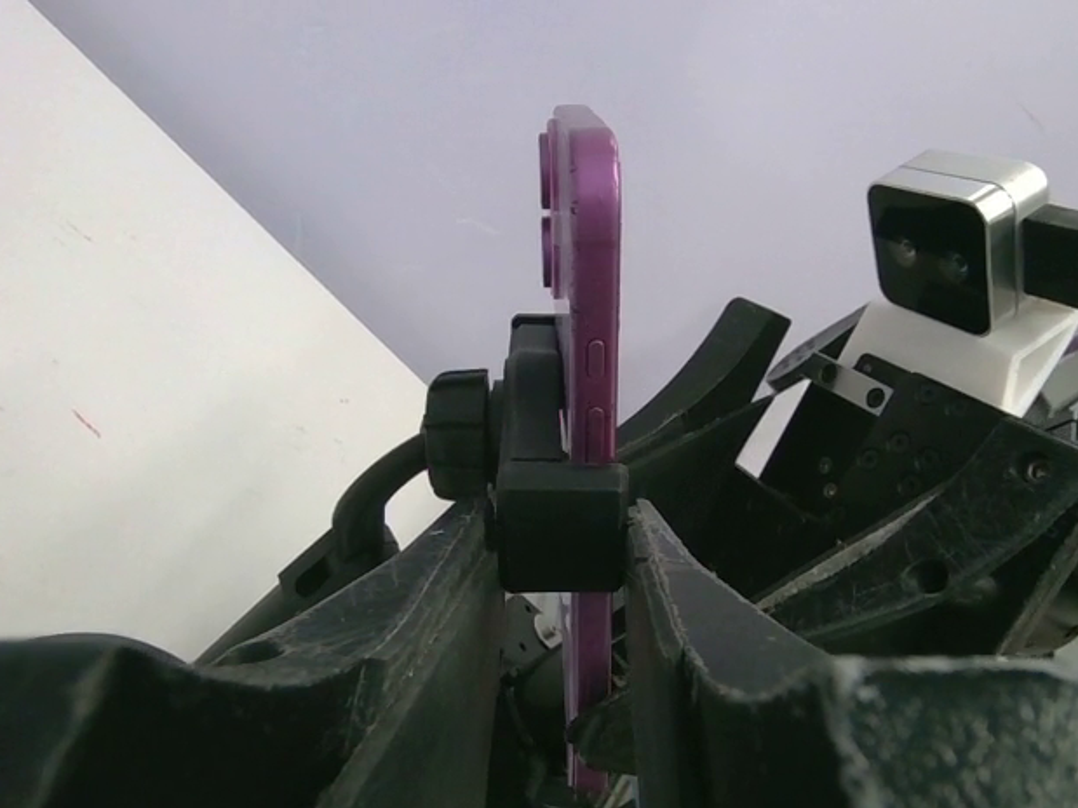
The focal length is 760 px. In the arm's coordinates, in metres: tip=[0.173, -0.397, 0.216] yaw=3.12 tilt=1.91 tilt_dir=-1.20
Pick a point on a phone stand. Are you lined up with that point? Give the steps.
Phone stand: pixel (532, 418)
Where the gripper would land, going straight down: below the picture
Gap right in the picture ≈ -0.018 m
Gap up in the picture ≈ 0.002 m
Picture right, in the arm's axes = (cos(yaw), sin(yaw)) = (cos(3.12), sin(3.12)) = (-1.000, 0.022)
Picture up, in the arm's axes = (-sin(yaw), cos(yaw)) = (-0.022, -1.000)
Move = gap right × picture right + gap up × picture up = -0.018 × (-1.000, 0.022) + 0.002 × (-0.022, -1.000) = (0.018, -0.002) m
Goal = tip + move = (0.173, -0.397) + (0.018, -0.002) = (0.191, -0.399) m
Length of the move = √(0.018² + (-0.002)²) = 0.018 m
Lined up (within 0.02 m)? 0.018 < 0.02, so yes
